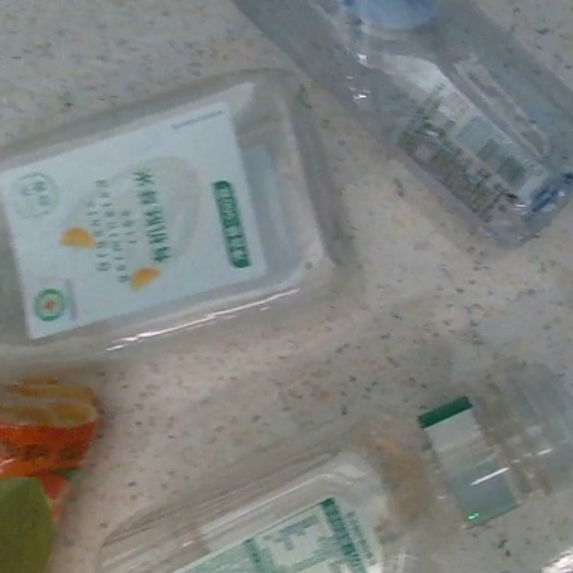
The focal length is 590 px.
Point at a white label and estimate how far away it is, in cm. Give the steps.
Location: (135, 222)
Edges: (107, 140), (151, 307)
Apparent span = √((151 - 107)² + (307 - 140)²) = 173 px
Real span ≈ 5.9 cm
Distance = focal length × real span / apparent span = 590 × 5.9 / 173 = 20.1 cm
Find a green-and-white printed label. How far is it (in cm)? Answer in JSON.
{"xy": [317, 558], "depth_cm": 17.5}
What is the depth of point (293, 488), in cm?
17.9
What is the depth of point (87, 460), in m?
0.25
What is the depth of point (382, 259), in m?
0.24
